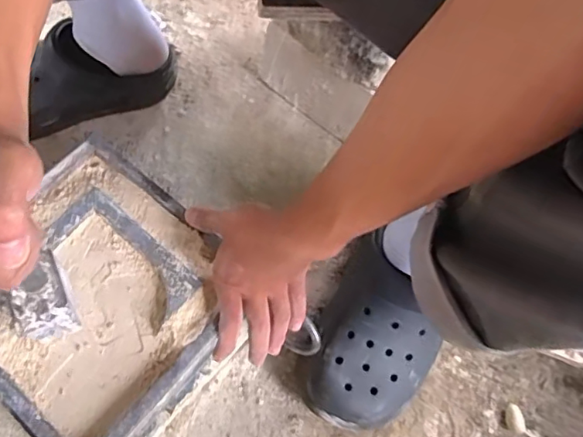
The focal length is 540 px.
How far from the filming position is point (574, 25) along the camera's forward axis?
205 millimetres

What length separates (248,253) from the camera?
0.415 metres

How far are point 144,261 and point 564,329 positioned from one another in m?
0.320

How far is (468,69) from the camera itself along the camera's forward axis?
0.782ft

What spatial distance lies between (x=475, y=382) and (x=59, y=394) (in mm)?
431

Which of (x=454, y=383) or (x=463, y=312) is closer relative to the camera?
(x=463, y=312)

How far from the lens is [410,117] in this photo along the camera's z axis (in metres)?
0.270

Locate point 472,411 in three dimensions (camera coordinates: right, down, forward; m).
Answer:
(0.176, 0.199, 0.616)

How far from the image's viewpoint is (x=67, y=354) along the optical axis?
44.0 centimetres

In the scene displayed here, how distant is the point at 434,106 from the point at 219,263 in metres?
0.239

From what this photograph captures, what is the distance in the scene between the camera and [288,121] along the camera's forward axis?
699mm

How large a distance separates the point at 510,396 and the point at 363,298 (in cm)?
19.7

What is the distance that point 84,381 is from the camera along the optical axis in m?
0.434

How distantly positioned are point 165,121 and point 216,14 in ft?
0.619

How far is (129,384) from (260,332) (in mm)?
121

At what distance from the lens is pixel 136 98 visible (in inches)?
25.70

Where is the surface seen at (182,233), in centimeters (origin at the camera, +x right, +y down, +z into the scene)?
(-10.5, 1.4, 49.6)

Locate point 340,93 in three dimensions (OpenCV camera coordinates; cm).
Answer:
(4.8, -14.1, 63.9)

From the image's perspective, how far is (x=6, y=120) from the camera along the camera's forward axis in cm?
28.8
